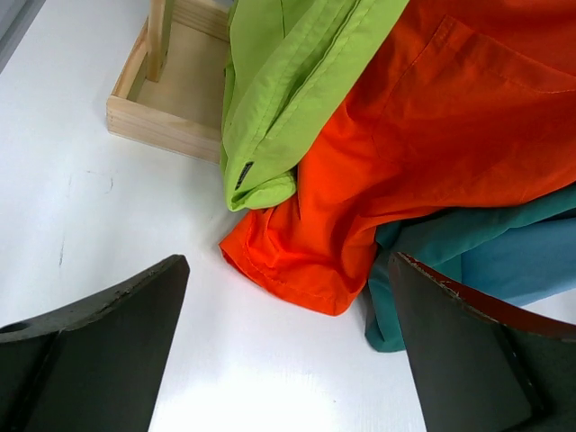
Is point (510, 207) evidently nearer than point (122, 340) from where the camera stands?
No

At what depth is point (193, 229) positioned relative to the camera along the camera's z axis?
0.411 m

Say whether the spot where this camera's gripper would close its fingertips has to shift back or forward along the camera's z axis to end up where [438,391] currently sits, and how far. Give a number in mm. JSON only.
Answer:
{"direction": "back", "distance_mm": 50}

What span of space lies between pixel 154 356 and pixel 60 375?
48 millimetres

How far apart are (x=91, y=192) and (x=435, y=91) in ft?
1.182

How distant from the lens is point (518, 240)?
0.306m

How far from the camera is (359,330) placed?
439mm

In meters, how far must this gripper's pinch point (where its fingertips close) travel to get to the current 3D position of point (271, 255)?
0.274

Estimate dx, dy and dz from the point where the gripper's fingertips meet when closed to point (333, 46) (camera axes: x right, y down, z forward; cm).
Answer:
(2.5, -10.1, 2.8)

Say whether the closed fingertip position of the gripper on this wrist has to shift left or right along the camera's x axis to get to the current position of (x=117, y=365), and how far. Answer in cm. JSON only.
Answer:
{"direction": "left", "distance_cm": 4.2}

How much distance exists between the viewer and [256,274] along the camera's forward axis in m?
0.408

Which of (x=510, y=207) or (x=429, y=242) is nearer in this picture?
(x=510, y=207)

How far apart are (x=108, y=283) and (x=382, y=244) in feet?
0.977

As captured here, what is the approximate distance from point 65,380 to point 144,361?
0.038 metres

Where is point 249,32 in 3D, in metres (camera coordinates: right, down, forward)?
(-0.027, -0.129, 0.256)

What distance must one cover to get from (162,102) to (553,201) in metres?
0.439

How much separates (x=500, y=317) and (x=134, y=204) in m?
0.391

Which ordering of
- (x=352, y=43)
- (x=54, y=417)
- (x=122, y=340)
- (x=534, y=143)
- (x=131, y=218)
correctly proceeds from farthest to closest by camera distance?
(x=131, y=218) → (x=534, y=143) → (x=352, y=43) → (x=122, y=340) → (x=54, y=417)

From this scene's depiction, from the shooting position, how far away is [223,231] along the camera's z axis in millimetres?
423

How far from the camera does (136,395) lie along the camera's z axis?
0.328 ft

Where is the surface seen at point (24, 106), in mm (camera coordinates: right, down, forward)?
(-295, -117, 396)

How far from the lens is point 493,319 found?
0.076 meters

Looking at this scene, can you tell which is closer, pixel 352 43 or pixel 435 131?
pixel 352 43

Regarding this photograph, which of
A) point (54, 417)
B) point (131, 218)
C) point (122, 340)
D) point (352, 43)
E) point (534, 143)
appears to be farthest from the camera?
point (131, 218)

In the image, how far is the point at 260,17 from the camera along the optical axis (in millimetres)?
240

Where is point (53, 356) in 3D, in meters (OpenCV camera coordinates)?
(-0.044, 0.028, 0.066)

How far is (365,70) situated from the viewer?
339mm
